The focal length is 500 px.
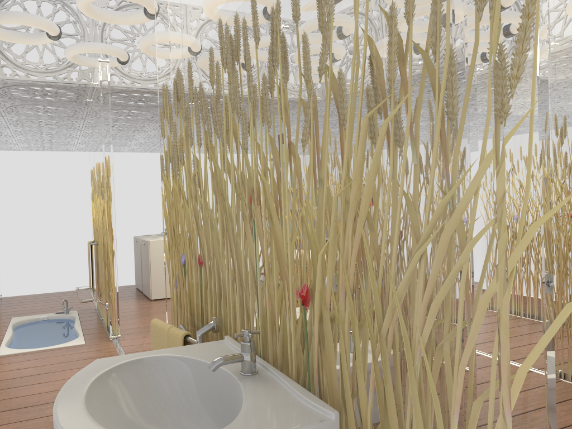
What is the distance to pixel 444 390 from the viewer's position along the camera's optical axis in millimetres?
613

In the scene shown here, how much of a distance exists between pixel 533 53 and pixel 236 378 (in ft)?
2.78

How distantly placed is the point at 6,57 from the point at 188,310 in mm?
5548

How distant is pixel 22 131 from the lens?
9.51m

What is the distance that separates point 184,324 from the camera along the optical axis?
73.6 inches

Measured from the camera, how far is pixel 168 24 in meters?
1.91

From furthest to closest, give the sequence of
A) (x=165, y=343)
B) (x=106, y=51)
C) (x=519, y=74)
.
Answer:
1. (x=106, y=51)
2. (x=165, y=343)
3. (x=519, y=74)

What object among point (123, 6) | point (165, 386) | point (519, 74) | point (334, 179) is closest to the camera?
point (519, 74)

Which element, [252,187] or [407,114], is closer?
[407,114]

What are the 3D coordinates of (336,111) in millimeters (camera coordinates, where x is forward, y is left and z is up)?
(818, -83, 169)

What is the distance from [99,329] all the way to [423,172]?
5016 mm

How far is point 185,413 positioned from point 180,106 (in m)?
1.07

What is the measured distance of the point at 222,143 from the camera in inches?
53.8

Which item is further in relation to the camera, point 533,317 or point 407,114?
point 407,114

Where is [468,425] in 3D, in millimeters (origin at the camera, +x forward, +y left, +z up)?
(579, -213, -247)

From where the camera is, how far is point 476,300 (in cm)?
56

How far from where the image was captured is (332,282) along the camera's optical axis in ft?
2.80

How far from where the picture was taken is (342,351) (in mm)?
830

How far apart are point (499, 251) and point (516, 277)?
9 centimetres

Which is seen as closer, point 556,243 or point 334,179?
point 334,179

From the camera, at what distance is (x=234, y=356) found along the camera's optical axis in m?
1.09

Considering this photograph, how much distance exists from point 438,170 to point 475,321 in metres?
0.18

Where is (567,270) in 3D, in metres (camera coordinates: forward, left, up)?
(3.13, -1.78, -0.35)
